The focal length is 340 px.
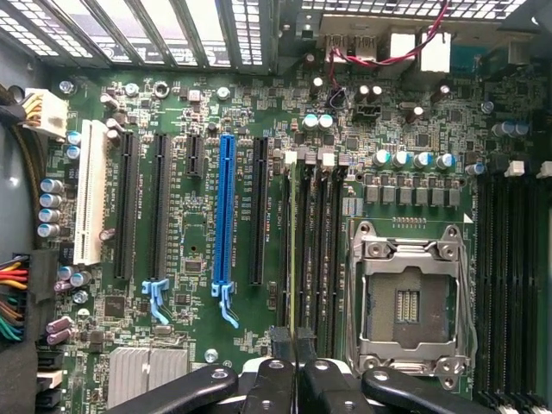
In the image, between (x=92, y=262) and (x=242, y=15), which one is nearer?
(x=242, y=15)

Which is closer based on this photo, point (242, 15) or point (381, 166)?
point (242, 15)

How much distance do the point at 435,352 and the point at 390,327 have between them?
32 mm

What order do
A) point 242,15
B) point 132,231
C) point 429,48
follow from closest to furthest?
point 242,15
point 429,48
point 132,231

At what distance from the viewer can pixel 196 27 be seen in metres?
0.170

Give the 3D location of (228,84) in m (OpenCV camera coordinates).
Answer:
(-0.030, -0.082, 0.219)

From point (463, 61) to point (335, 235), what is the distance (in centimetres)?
13.9

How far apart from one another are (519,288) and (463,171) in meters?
0.082

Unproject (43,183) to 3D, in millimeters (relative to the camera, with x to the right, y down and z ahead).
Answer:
(-141, -17, 205)

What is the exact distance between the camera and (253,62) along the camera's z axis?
0.203m

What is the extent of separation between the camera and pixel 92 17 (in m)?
0.165

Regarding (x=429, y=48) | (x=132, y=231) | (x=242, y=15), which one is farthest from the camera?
(x=132, y=231)

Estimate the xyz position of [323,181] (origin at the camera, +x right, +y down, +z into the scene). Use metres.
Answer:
(0.030, -0.018, 0.211)

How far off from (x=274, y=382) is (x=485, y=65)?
0.762 feet

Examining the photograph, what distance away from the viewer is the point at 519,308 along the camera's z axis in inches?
8.41

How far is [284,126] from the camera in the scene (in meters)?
0.218

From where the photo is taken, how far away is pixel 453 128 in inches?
8.63

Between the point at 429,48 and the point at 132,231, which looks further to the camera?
the point at 132,231

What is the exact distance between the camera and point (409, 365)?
0.208 meters

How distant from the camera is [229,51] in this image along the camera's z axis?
0.627 feet

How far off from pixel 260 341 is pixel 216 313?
0.032 m

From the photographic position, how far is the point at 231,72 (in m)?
0.217
